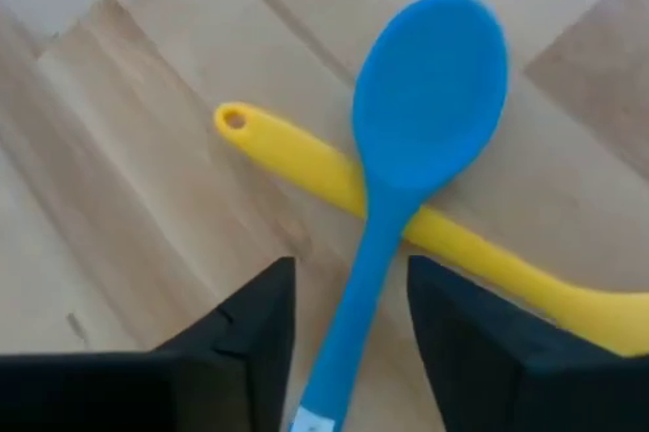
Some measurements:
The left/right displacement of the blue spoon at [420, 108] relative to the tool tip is 0.8 inches right.
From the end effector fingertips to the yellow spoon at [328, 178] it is 1.6 inches.
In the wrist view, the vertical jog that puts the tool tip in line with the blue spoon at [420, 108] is 1.5 inches up.
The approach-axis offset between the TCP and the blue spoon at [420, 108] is 1.2 inches.
